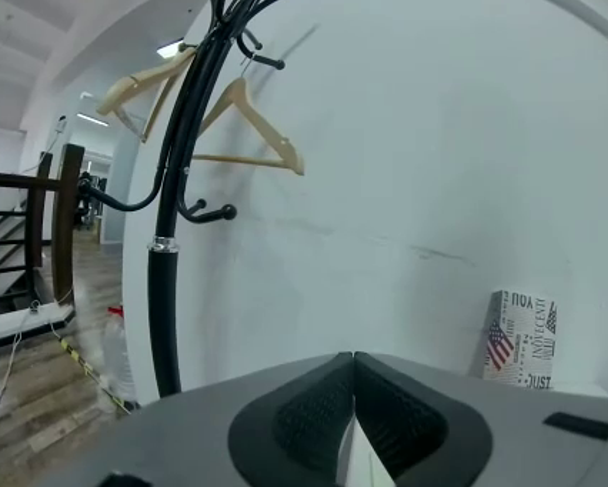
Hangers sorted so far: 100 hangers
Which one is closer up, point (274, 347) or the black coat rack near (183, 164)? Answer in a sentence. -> From the camera's viewpoint, the closer of point (274, 347) and the black coat rack near (183, 164) is the black coat rack near (183, 164).
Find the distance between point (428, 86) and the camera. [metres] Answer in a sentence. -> Point (428, 86) is at a depth of 0.393 meters.
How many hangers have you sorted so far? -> I have sorted 100 hangers so far.
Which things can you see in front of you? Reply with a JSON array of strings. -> ["black coat rack", "wooden hangers", "box with newspaper-style print", "white wall", "dark wooden railing", "plastic bottle with a red cap", "wood-look floor", "yellow and black striped tape"]
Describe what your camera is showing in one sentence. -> My gripper is pointed towards a white wall, with a coat rack holding wooden hangers on the left, a box with printed lettering and a flag on the right, and a railing and hallway in the background.
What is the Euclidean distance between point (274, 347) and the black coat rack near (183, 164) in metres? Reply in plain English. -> Straight-line distance, point (274, 347) to the black coat rack near (183, 164): 0.451 meters.
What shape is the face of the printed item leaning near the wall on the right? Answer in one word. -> Rectangular
